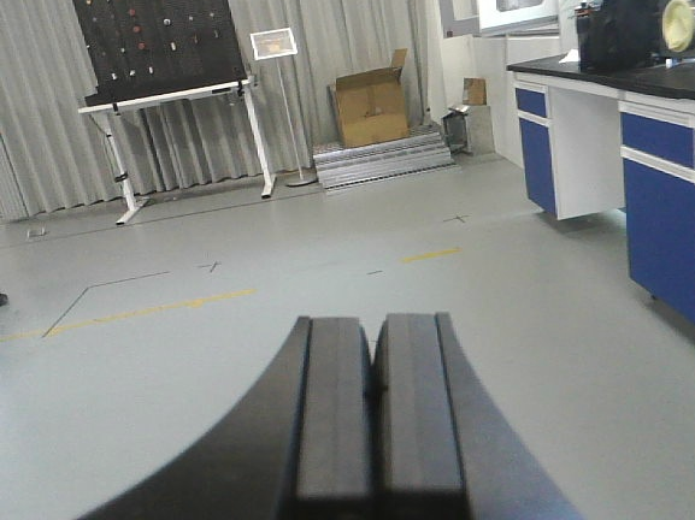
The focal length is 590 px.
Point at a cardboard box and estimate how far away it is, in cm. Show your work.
Location: (367, 98)
Edges: (336, 98), (404, 97)
Apparent span = √((404 - 336)² + (98 - 97)²) = 68 px
Real span ≈ 49.3 cm
Distance = focal length · real span / apparent span = 590 · 49.3 / 68 = 427.8 cm
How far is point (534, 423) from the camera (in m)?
1.530
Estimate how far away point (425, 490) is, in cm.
7.5
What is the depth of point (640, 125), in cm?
175.4
